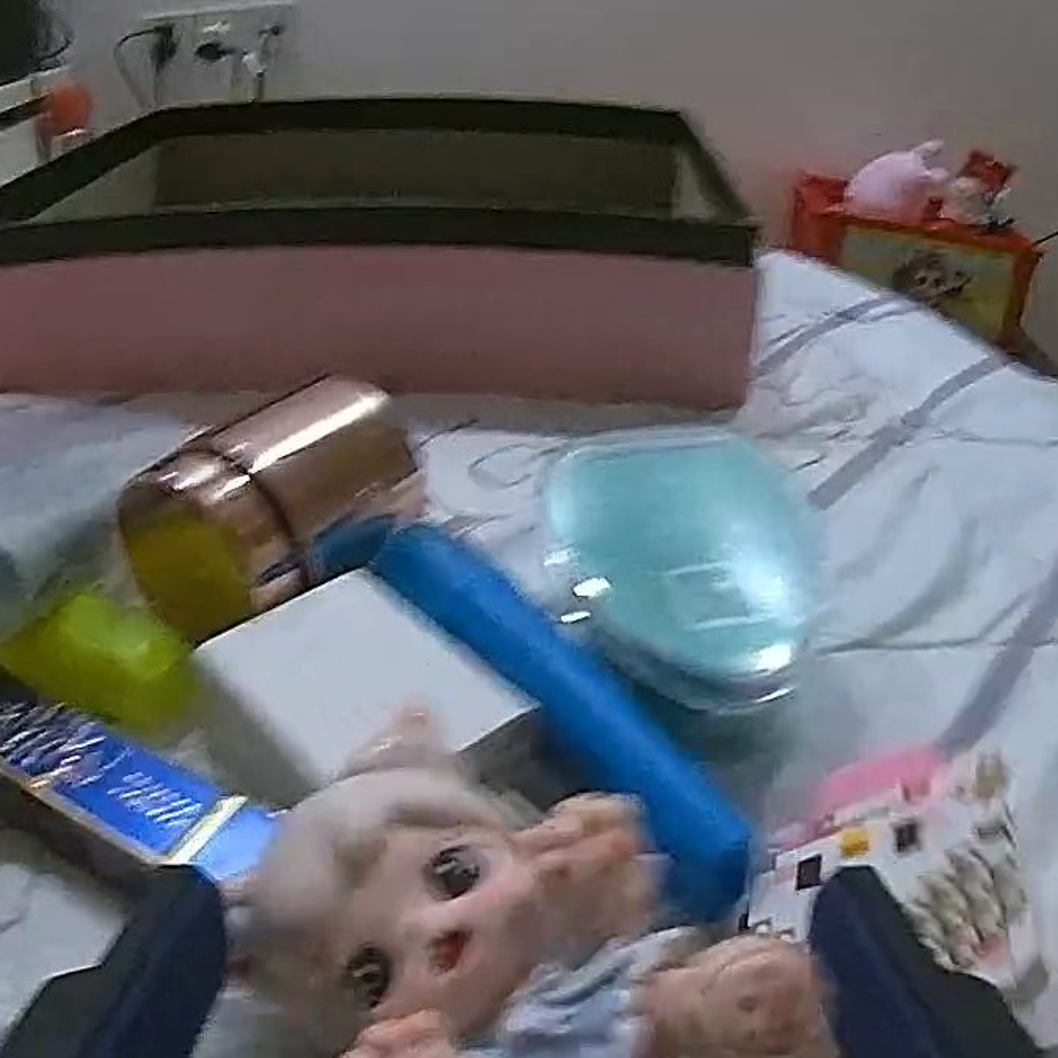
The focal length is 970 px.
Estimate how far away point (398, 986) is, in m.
0.105
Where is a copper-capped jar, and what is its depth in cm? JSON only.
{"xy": [281, 497], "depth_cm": 18.3}
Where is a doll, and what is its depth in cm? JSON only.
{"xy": [491, 985], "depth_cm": 10.5}
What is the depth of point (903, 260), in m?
1.106
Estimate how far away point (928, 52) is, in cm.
109.9
